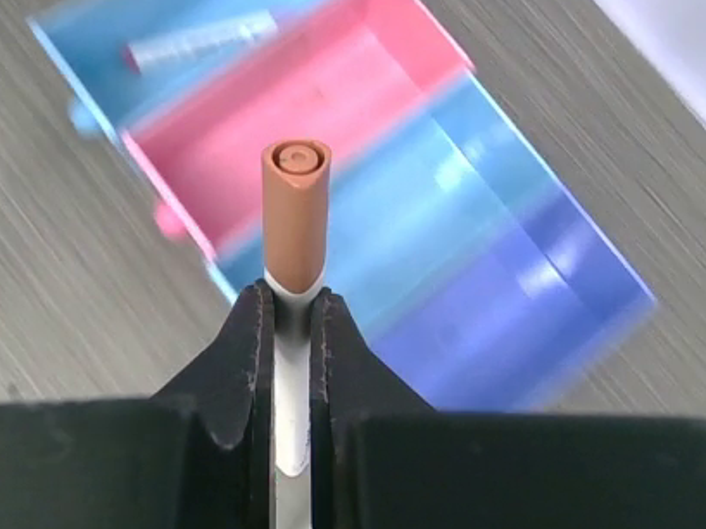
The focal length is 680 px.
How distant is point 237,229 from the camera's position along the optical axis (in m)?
0.39

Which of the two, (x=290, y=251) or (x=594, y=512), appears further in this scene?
(x=290, y=251)

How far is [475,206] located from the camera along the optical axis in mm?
409

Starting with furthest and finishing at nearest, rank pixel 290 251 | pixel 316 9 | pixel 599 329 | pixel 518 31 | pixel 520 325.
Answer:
1. pixel 518 31
2. pixel 520 325
3. pixel 599 329
4. pixel 316 9
5. pixel 290 251

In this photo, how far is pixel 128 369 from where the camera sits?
376 mm

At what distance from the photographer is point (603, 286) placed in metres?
0.38

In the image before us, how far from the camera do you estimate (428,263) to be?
0.40m

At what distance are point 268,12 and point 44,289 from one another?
0.21 meters

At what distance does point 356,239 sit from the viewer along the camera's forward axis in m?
0.40

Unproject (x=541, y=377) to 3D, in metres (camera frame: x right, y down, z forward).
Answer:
(0.100, 0.060, 0.372)

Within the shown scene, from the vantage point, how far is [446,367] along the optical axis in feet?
1.30

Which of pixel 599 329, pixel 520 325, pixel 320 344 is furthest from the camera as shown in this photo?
pixel 520 325

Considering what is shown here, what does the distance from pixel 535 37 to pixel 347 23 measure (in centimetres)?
13.0

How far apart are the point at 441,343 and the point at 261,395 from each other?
30.8 cm

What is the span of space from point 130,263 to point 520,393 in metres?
0.23

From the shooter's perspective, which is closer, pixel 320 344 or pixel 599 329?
pixel 320 344

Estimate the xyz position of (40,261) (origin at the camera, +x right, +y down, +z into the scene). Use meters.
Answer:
(-0.179, -0.001, 0.377)

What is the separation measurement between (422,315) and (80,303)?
0.20 meters

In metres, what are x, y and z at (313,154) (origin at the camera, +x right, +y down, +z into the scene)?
(-0.007, -0.020, 0.122)

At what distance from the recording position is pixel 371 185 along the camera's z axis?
403 mm

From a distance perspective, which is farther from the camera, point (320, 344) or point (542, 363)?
point (542, 363)

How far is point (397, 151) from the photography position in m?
0.41

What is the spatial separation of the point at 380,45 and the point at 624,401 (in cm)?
25.7
